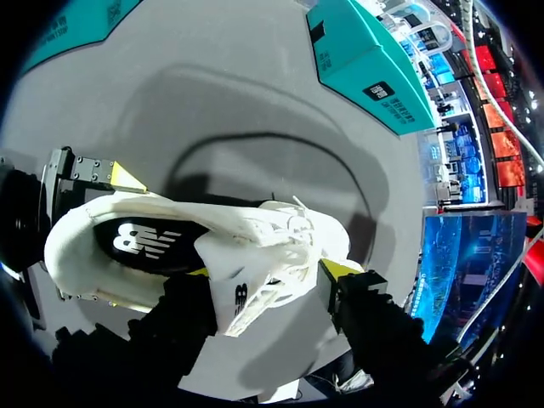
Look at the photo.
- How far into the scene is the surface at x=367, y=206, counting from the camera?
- 331mm.
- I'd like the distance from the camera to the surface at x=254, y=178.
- 213mm.
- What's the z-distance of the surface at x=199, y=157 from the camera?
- 181mm.
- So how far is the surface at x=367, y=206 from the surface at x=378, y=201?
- 52mm.
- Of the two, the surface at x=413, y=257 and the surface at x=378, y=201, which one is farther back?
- The surface at x=413, y=257.
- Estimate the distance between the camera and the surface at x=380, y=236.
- 358mm.
